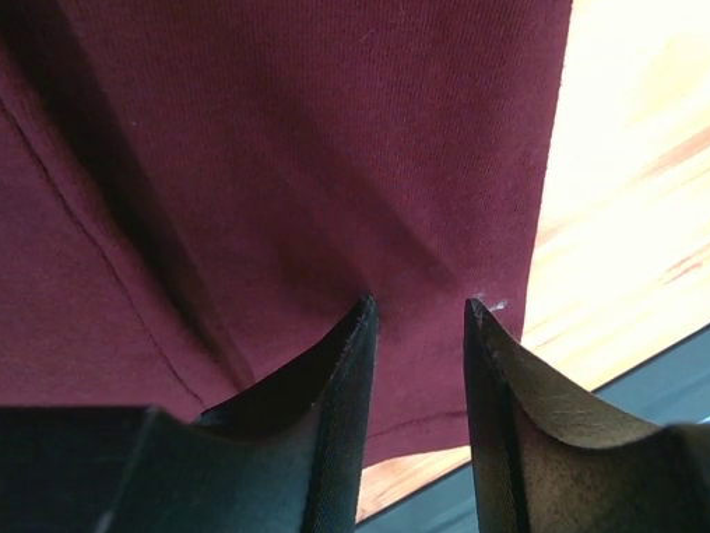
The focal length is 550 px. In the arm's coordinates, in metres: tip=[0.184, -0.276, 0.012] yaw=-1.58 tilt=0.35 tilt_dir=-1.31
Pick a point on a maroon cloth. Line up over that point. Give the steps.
Maroon cloth: pixel (252, 115)
Where the gripper would land: (412, 301)
Offset right in the image ~ -0.031 m
Offset up in the image ~ 0.065 m
Image right, in the arm's axes = (cos(yaw), sin(yaw)) = (cos(-1.58), sin(-1.58)) = (-0.009, -1.000)
Image up, in the arm's axes = (-sin(yaw), cos(yaw)) = (1.000, -0.009)
Move = offset right * image right + offset up * image up = -0.031 * (-0.009, -1.000) + 0.065 * (1.000, -0.009) = (0.065, 0.030) m
Target = tip + move = (0.184, -0.276) + (0.065, 0.030) = (0.249, -0.246) m
Length of the move = sqrt(0.065**2 + 0.030**2) = 0.072 m
Lined up to begin with (within 0.02 m)? 0.072 >= 0.02, so no
